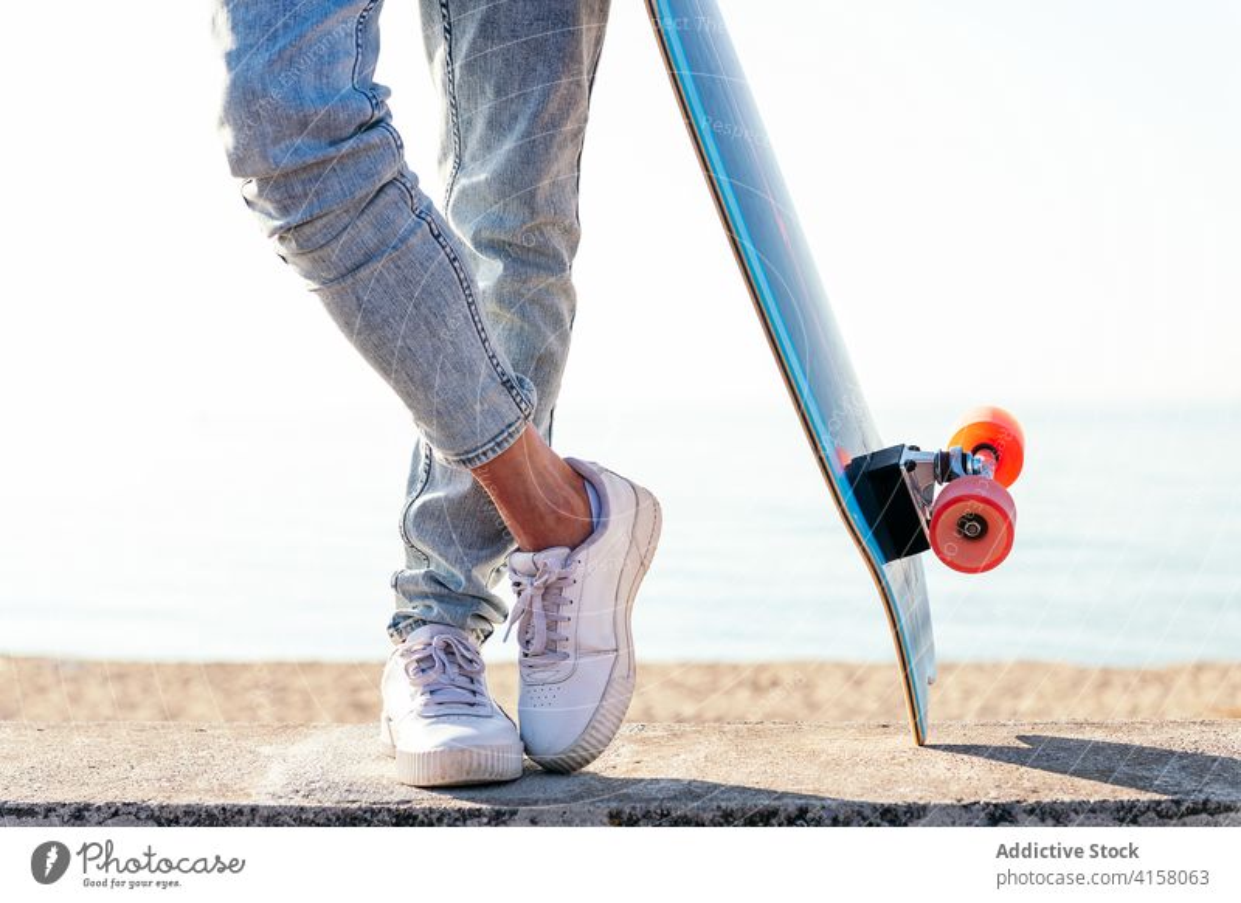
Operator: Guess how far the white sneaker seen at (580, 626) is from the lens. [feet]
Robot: 5.0
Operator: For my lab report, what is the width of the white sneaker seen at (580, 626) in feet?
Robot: 0.3
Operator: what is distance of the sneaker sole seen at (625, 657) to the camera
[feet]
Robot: 5.1
